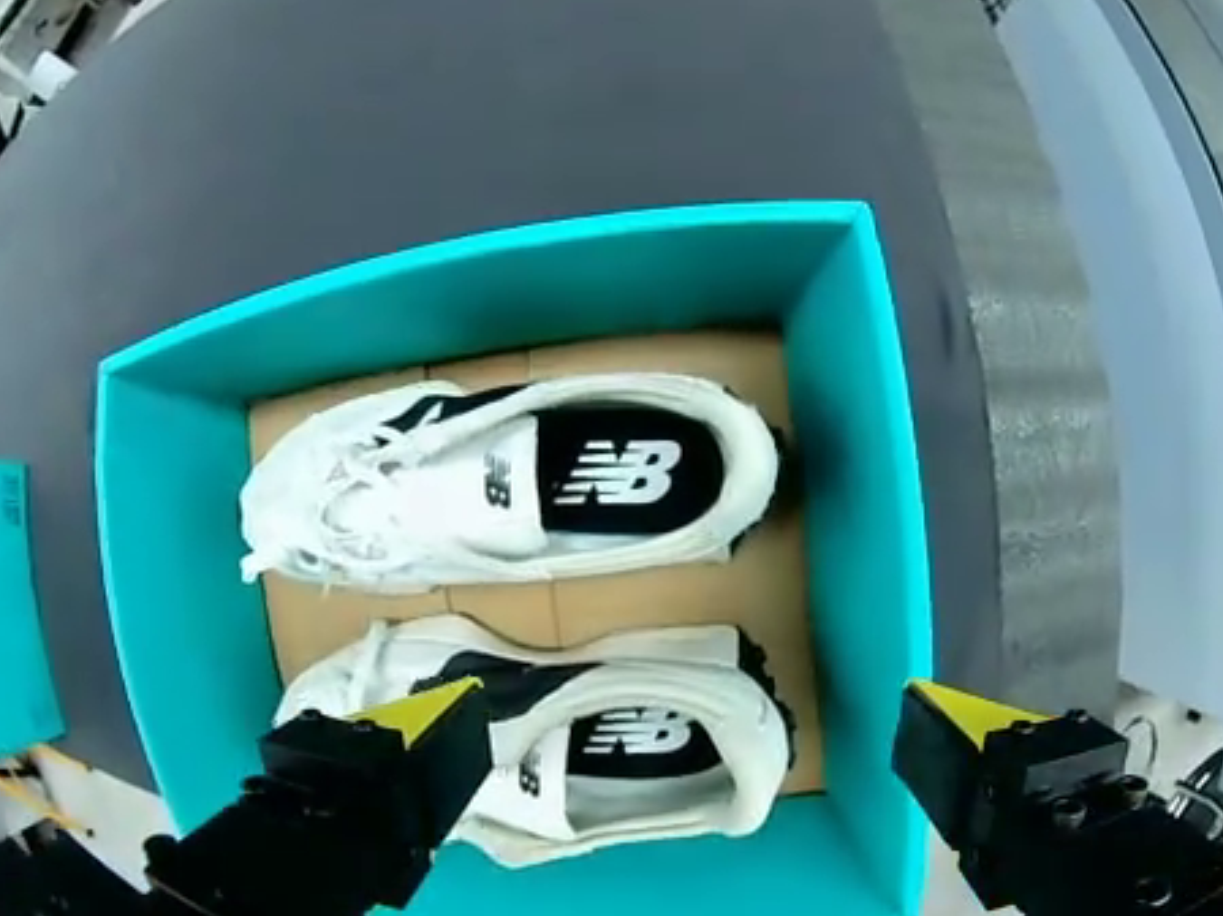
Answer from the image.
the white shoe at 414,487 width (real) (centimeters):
7.6
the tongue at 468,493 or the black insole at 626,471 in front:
tongue
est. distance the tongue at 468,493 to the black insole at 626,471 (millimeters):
76
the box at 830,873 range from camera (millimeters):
227
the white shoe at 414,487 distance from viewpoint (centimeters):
21.8
